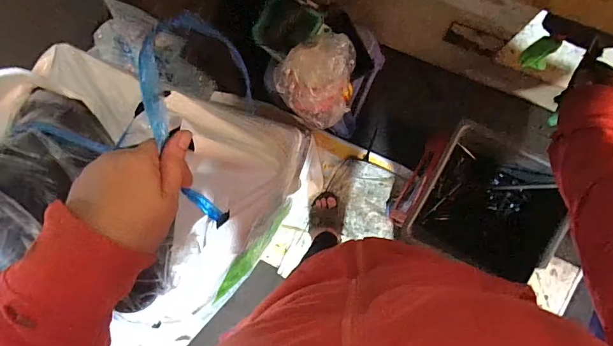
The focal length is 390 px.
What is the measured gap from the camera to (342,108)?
763 millimetres

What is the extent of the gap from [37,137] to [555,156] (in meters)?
0.58

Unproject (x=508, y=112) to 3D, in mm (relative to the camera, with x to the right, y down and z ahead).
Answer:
(543, -162, 1036)

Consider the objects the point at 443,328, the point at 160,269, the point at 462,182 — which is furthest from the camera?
the point at 462,182

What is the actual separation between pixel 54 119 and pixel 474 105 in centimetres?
102.7

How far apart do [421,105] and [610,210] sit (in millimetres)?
826

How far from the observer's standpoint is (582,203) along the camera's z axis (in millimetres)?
424

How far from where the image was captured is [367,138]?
123.6 cm

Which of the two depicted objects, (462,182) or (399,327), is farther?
(462,182)

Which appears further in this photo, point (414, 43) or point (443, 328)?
point (414, 43)

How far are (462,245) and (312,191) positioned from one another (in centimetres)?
52.8

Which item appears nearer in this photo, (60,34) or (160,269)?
(160,269)

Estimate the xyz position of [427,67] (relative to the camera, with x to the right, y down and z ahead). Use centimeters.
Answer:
(35.5, -31.0, 113.3)

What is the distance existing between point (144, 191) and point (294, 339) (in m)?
0.13

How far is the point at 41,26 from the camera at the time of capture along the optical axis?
196.3 cm

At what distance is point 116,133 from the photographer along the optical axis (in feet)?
1.25

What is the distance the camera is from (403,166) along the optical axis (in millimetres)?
1198

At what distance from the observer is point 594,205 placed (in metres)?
0.41

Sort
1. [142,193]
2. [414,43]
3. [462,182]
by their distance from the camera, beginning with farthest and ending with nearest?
[414,43] → [462,182] → [142,193]

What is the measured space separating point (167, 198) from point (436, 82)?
103.4 cm

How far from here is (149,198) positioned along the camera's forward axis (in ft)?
0.83

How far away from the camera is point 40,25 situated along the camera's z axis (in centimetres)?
195.9

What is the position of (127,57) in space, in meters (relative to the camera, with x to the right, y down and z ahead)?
(-0.567, -0.364, 1.219)
